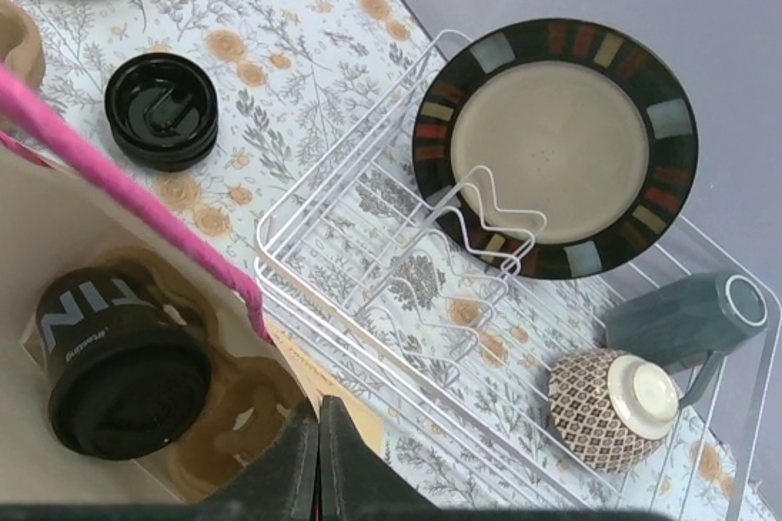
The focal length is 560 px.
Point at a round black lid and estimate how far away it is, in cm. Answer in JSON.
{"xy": [161, 99], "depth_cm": 47.1}
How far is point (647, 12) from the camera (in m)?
0.491
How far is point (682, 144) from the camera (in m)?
0.398
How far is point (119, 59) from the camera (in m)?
0.513
